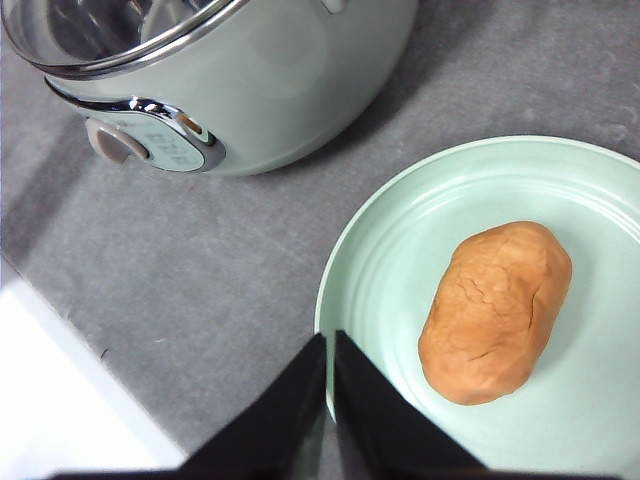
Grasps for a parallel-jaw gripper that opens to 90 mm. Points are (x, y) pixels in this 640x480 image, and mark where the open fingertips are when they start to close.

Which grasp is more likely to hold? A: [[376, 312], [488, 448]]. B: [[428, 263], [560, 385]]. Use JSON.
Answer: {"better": "B", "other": "slips"}

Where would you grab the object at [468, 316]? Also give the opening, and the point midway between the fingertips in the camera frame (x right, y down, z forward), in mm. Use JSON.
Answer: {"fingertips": [[423, 286], [575, 347]], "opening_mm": 74, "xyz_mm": [80, 37, 221]}

